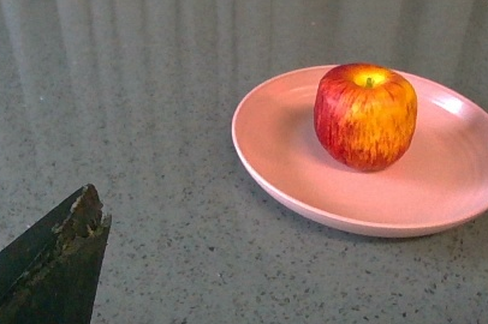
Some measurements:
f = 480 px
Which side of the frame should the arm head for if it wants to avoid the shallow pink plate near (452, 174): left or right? left
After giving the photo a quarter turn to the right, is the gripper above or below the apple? above
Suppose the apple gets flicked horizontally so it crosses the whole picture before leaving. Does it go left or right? left
